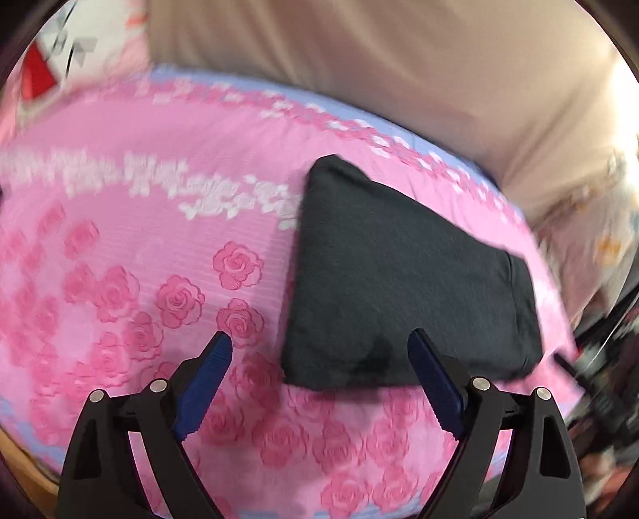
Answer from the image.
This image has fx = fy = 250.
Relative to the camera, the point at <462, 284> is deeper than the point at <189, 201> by 2.9cm.
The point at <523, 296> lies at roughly 23.9cm from the camera.
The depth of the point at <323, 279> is 16.1cm.
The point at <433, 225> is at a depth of 23.6cm.
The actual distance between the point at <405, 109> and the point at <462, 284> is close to 43.6cm.
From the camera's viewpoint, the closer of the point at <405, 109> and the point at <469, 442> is the point at <469, 442>.
